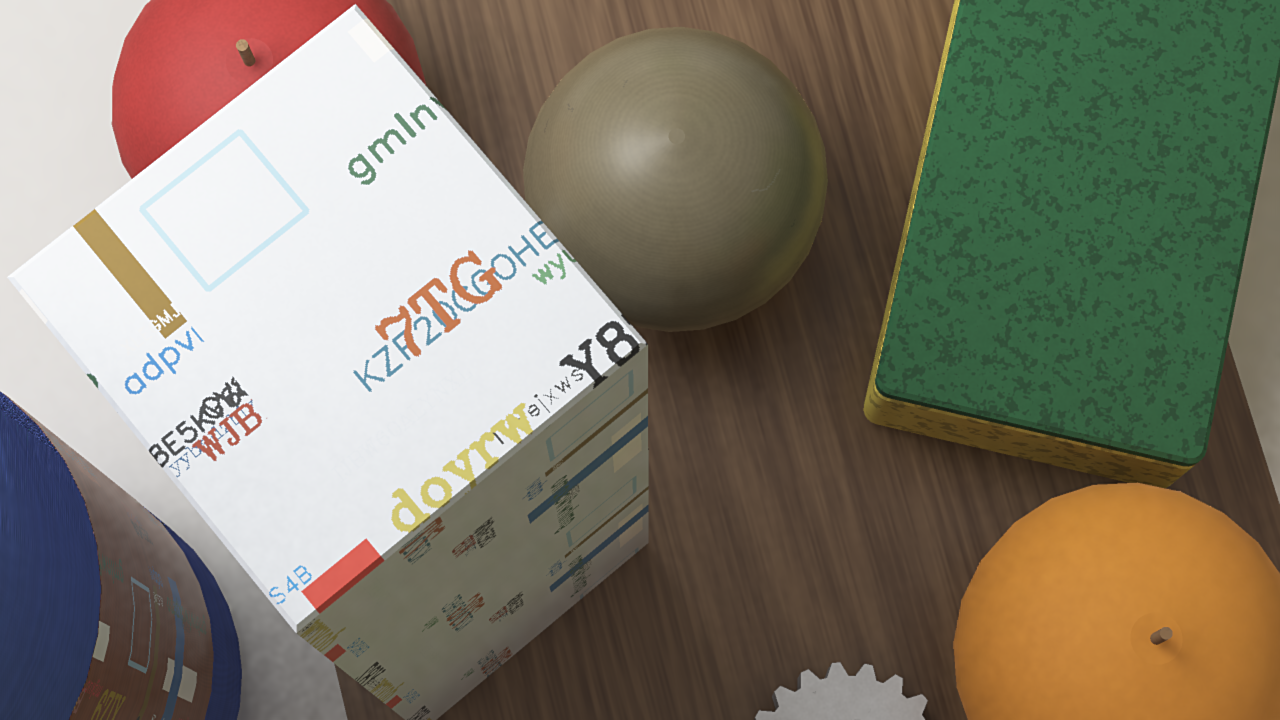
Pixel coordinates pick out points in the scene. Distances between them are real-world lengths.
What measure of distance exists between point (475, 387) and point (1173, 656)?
19.7cm

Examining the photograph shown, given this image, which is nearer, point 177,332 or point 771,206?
point 177,332

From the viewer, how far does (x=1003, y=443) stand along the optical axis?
58.6 cm

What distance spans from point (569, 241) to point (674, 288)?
2.5cm

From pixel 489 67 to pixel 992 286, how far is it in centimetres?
13.3

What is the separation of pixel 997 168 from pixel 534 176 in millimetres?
101

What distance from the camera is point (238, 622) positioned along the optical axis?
59.2 cm

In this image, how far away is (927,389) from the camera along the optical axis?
0.563 m

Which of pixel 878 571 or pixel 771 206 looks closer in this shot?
pixel 771 206

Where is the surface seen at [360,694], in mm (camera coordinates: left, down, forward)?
(62, 75, 588)

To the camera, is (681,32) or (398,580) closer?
(398,580)

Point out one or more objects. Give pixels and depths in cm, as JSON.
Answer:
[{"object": "ball", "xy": [679, 176], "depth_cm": 54.4}]

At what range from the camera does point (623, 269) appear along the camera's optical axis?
55.4cm

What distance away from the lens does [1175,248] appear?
1.869 feet

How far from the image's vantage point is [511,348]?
0.386 metres

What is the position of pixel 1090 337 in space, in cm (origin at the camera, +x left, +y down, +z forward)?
(-9.7, -0.5, 56.6)

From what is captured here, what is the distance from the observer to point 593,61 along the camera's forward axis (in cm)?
56.4

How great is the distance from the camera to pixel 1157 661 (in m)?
0.522
